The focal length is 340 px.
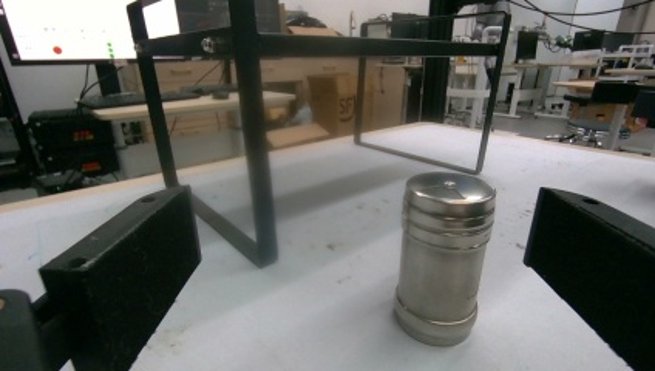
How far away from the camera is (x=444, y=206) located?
0.142 meters

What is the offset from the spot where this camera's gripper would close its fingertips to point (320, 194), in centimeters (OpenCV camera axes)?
(-1.7, 0.1, 24.3)

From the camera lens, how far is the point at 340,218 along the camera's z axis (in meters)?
0.302

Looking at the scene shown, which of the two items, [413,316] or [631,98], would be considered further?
[631,98]

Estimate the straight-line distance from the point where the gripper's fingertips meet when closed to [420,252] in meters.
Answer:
0.058

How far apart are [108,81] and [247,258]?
157.7cm

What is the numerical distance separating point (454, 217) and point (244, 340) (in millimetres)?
121

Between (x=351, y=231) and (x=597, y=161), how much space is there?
409 millimetres

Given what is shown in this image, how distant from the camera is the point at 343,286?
21.3 cm

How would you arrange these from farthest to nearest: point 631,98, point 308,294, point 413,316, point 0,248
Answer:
point 631,98 > point 0,248 > point 308,294 > point 413,316

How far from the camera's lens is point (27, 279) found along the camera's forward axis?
0.726ft

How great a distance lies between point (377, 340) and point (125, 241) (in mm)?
144

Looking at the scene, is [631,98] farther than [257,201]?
Yes

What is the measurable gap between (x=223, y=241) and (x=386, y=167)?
0.246 metres

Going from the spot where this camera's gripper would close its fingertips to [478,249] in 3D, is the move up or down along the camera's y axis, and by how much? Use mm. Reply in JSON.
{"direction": "down", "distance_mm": 21}

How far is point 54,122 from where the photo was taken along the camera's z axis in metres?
2.044

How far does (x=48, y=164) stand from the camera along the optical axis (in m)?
2.093

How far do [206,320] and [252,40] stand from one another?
0.155m

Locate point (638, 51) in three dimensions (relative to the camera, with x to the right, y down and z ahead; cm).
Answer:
(409.5, -176.8, 439.9)

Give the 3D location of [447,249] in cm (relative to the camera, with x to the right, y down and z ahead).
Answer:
(5.2, 2.8, 14.7)

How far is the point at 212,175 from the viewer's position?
40.7cm

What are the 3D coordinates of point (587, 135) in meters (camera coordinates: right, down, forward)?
(1.558, -0.304, 1.993)

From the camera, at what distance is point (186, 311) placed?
192 millimetres

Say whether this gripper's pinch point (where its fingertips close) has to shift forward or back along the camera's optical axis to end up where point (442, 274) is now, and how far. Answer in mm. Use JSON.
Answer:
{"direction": "forward", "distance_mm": 39}

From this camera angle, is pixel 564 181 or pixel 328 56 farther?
pixel 564 181

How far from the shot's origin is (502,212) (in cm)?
31.2

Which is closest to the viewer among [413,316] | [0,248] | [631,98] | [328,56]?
[413,316]
